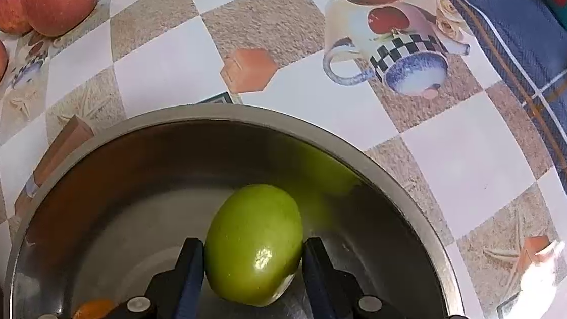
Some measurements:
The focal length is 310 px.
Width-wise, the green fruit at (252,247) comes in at 0.04 metres.
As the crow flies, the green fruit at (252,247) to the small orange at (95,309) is 0.09 metres.
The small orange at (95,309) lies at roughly 0.13 metres from the camera.
